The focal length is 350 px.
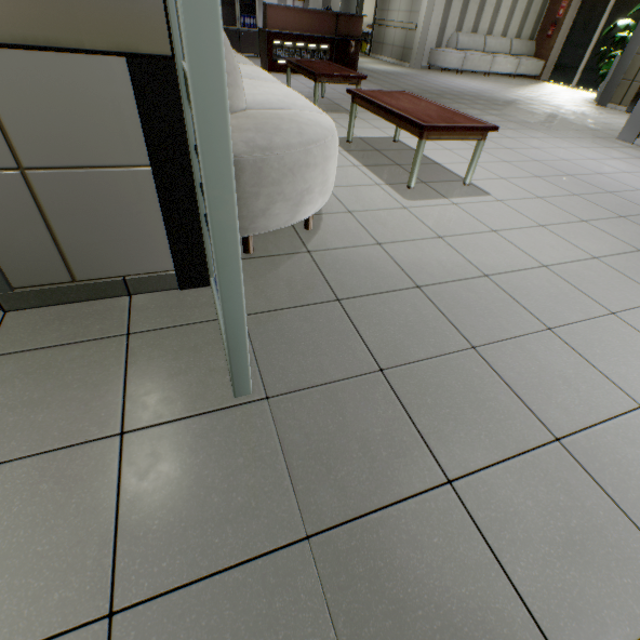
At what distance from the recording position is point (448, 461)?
1.20m

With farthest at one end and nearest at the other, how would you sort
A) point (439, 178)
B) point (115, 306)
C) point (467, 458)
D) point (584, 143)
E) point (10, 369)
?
point (584, 143)
point (439, 178)
point (115, 306)
point (10, 369)
point (467, 458)

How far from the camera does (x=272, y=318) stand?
1687 mm

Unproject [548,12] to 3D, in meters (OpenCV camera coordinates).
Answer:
(8.19, -11.01, 12.08)

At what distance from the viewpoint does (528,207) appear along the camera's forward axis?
3.06m

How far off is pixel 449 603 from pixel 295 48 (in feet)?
31.7

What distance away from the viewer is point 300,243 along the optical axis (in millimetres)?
2245

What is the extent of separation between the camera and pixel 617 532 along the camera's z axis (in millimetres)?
1067

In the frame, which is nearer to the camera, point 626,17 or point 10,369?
point 10,369

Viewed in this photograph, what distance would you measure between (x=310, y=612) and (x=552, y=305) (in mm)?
1919

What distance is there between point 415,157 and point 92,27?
249 cm

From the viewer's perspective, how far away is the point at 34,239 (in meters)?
1.44

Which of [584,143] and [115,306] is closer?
[115,306]

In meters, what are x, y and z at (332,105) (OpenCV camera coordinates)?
(0.22, -3.60, 5.77)

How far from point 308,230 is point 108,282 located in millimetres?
1256

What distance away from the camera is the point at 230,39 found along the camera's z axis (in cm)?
944

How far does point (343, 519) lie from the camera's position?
3.42ft

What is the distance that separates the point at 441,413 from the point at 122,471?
113 centimetres

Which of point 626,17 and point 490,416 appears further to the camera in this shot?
point 626,17

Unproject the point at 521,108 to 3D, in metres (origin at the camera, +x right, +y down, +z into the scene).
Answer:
(4.36, -4.57, 7.33)

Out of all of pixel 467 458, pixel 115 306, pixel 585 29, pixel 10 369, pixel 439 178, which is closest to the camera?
pixel 467 458

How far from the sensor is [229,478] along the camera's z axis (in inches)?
43.6

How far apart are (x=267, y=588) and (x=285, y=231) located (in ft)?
6.36
